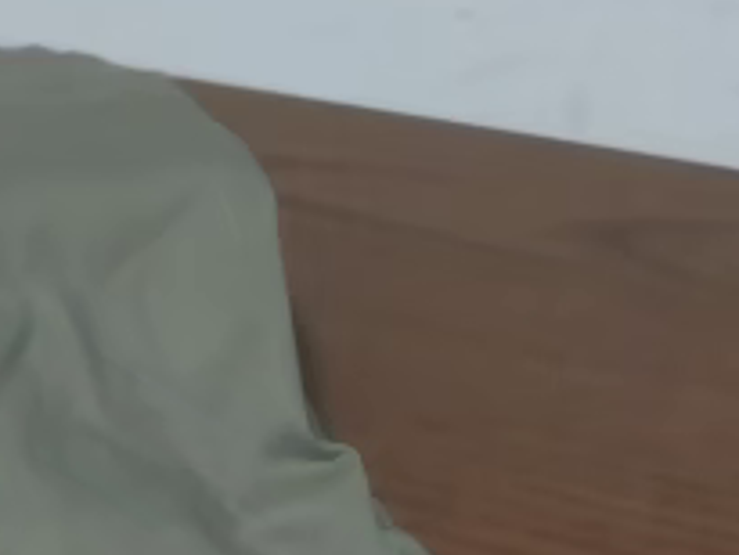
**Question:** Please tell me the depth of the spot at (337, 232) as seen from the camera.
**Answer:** 20.6 inches

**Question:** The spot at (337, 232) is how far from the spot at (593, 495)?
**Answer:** 7.6 inches

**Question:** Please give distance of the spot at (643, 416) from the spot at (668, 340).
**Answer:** 2.1 inches

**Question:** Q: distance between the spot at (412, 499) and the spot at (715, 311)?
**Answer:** 7.0 inches

